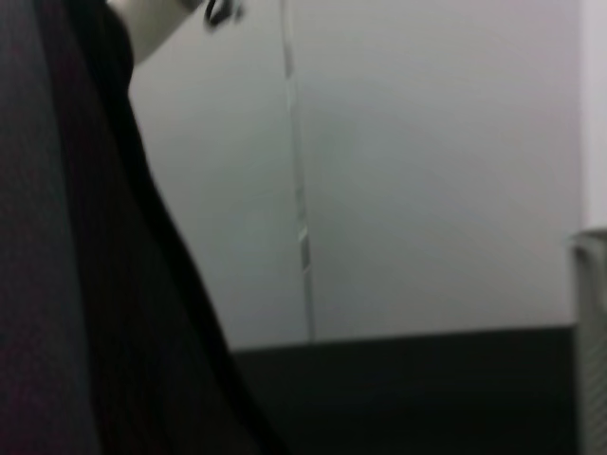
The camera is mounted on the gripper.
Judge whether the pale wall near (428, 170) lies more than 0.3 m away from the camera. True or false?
true

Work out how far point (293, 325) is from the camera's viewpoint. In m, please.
0.809 m

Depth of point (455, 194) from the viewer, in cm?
80.9 cm

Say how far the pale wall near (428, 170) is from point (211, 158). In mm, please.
296 mm

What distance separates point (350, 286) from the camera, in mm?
810 mm

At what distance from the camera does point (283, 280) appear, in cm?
79.6 cm

